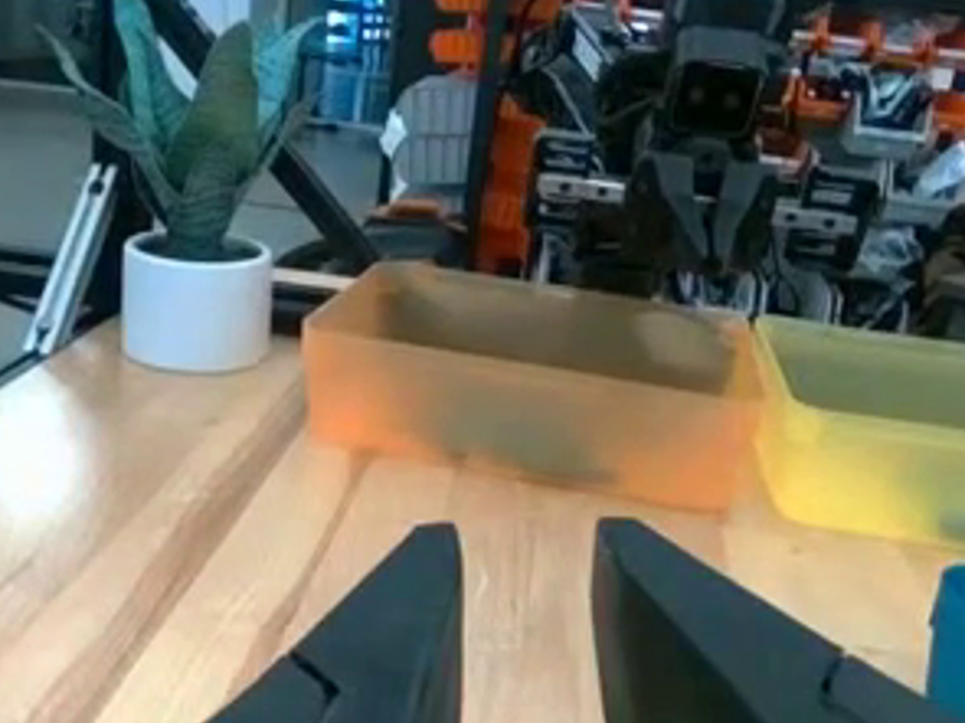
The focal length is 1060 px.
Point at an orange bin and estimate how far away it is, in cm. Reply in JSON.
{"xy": [564, 387], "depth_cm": 55.5}
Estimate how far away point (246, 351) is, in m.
0.699
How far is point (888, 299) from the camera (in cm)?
228.9
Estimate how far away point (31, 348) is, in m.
0.688
